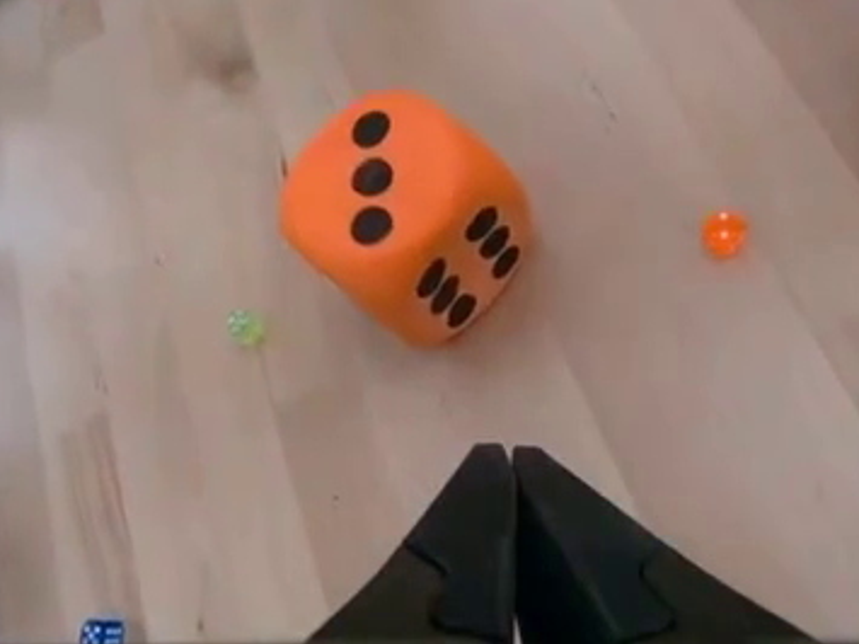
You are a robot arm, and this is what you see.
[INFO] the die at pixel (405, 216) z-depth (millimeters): 291
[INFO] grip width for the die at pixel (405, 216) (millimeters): 103
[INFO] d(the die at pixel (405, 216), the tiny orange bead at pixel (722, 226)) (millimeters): 135
